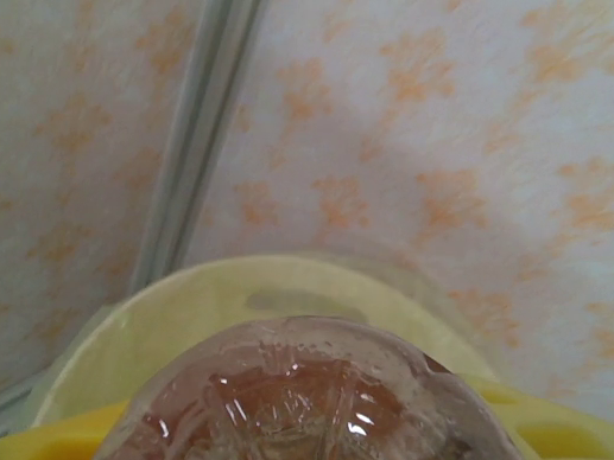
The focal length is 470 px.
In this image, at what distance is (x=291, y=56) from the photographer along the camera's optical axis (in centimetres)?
37.1

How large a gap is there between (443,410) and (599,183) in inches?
10.52

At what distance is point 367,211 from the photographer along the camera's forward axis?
0.380 meters

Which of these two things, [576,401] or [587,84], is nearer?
[587,84]

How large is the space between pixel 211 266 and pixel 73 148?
6.75 inches

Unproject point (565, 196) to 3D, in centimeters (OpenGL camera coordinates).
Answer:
(16.3, 2.1, -29.3)

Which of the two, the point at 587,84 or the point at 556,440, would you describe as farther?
the point at 587,84

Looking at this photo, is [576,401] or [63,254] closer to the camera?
[576,401]

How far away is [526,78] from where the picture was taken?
0.929 feet

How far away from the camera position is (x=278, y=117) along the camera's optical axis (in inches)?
15.72

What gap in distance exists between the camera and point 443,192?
1.108ft

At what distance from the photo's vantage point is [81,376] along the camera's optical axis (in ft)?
0.659

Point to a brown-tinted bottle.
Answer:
[312,400]

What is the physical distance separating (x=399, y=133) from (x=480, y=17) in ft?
0.300

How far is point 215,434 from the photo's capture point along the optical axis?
0.067 metres

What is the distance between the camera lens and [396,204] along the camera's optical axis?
36.3 cm

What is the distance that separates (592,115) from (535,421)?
0.839 ft

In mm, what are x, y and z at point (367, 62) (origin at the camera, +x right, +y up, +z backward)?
(44, 122, -337)
